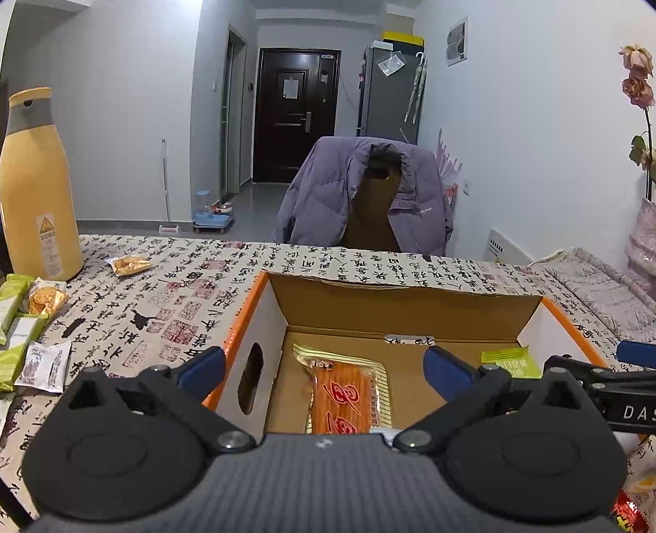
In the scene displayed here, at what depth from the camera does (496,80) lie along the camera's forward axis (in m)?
1.25

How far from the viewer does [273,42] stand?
141.20 inches

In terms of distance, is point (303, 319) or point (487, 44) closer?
point (303, 319)

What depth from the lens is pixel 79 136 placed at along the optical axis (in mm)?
2074

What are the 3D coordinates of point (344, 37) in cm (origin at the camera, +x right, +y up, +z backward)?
(23.8, 329.2, -356.9)

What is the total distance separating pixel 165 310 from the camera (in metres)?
0.34

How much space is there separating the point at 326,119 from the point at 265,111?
911 mm

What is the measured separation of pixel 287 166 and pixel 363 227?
367.7 cm

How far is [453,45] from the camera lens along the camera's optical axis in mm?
1693

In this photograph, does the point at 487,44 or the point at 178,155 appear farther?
the point at 178,155

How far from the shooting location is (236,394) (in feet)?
0.62

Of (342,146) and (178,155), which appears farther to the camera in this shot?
(178,155)

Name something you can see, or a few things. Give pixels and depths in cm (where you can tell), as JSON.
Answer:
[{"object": "table", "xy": [195, 286], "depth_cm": 39.6}, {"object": "orange pack", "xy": [348, 394], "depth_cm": 23.5}, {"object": "open box", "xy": [411, 301], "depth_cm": 31.4}, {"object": "yellow bottle", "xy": [35, 187]}]

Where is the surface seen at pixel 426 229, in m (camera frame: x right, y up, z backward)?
(0.348, 0.133, -1.054)

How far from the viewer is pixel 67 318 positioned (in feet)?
0.95

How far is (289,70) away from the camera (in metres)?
3.84

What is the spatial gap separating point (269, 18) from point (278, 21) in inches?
6.72

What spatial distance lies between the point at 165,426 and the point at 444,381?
10.2 cm
